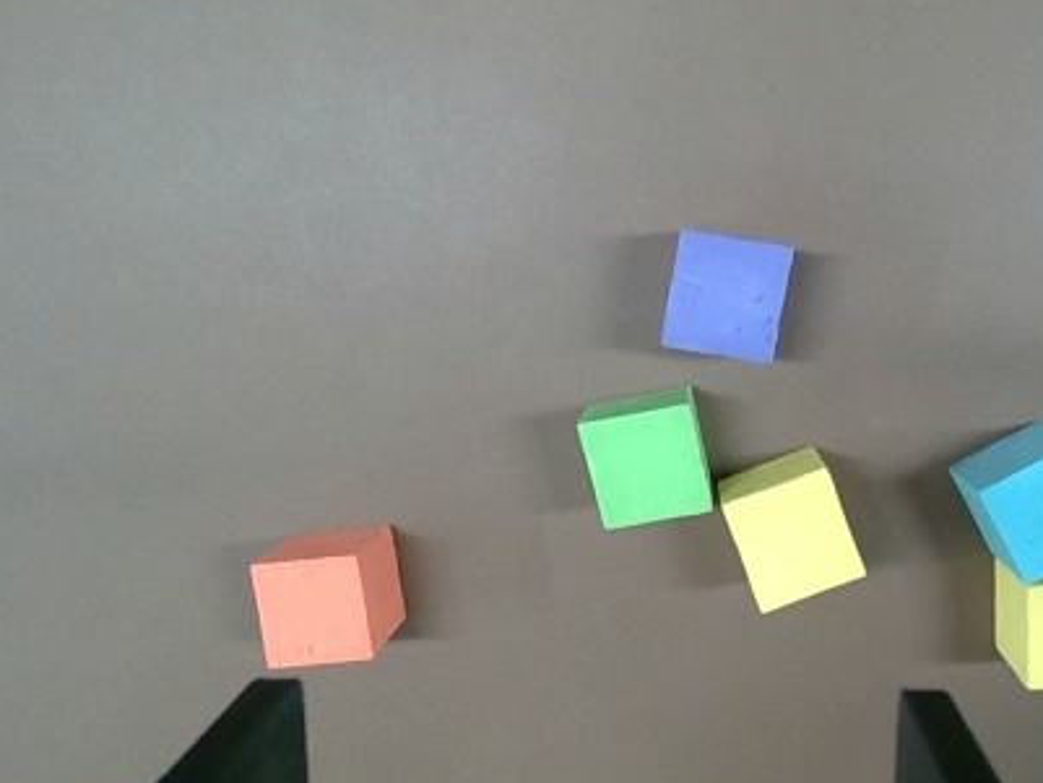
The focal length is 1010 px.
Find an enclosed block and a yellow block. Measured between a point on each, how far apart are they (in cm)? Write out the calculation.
Enclosed block: pixel (326, 594), depth ≈ 54.1 cm
Yellow block: pixel (781, 505), depth ≈ 53.3 cm
Gap across the image ≈ 24.9 cm
Depth gap = 54.1 - 53.3 = 0.8 cm
Total distance = sqrt(gap across the image^2 + depth gap^2) = sqrt(24.9^2 + 0.8^2) = 24.9 cm
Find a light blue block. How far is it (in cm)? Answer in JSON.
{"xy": [1036, 498], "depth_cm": 52.9}
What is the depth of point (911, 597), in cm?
59.9
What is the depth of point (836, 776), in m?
0.612
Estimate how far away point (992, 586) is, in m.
0.598
